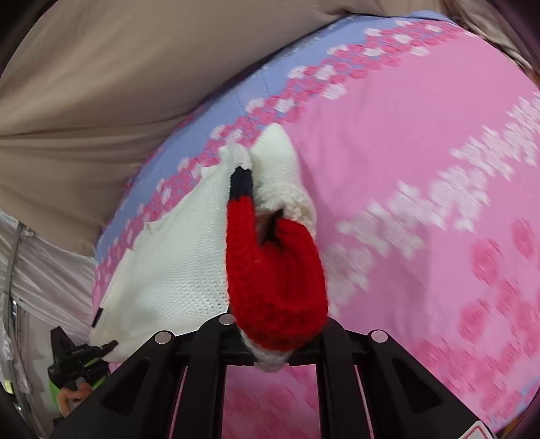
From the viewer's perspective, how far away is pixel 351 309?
0.524 ft

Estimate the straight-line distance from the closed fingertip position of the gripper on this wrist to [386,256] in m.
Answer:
0.10

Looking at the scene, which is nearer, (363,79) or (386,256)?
(386,256)

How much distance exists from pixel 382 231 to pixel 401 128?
123mm

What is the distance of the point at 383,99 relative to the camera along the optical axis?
0.20m

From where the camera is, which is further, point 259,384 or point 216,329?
point 259,384

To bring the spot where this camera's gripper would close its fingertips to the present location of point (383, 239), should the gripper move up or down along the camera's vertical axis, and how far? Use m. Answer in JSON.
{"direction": "up", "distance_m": 0.025}

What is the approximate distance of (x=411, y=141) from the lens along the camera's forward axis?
17.1 cm

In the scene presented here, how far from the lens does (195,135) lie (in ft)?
1.42

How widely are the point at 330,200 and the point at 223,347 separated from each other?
172 millimetres

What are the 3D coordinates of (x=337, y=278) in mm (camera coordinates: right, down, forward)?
(59, 46, 176)

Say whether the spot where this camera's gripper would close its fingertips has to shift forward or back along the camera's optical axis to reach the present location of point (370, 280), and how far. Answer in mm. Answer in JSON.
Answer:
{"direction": "forward", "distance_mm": 30}

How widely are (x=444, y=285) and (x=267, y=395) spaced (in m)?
0.20

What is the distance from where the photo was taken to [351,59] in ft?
0.81

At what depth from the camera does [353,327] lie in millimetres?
153

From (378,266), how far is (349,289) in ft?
0.11

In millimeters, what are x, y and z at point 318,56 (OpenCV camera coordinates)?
(89, -321, 290)

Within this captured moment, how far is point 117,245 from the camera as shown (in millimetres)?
516

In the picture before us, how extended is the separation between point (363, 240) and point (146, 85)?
20.30 inches

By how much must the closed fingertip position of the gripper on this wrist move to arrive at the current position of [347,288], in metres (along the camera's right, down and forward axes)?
(0.065, 0.018, 0.039)

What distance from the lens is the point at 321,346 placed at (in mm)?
68

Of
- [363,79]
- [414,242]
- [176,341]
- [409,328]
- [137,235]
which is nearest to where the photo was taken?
[176,341]

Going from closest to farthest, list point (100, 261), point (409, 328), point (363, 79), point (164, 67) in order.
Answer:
1. point (409, 328)
2. point (363, 79)
3. point (164, 67)
4. point (100, 261)

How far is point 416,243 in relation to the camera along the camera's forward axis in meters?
0.15

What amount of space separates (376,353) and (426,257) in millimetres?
123

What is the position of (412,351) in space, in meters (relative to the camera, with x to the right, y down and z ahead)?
(0.117, 0.103, 0.119)

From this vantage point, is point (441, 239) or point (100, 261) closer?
point (441, 239)
